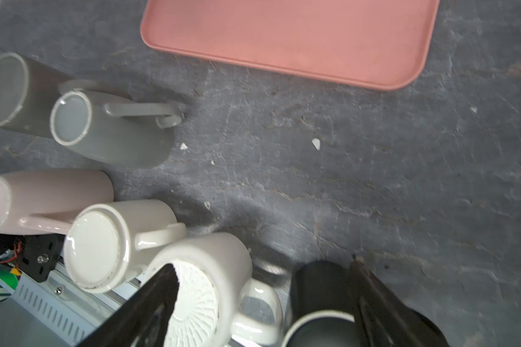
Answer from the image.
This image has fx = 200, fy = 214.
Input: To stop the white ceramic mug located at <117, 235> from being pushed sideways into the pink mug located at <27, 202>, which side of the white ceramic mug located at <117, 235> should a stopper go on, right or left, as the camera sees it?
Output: Left
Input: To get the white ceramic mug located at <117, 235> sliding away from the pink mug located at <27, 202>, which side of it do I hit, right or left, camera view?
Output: Left
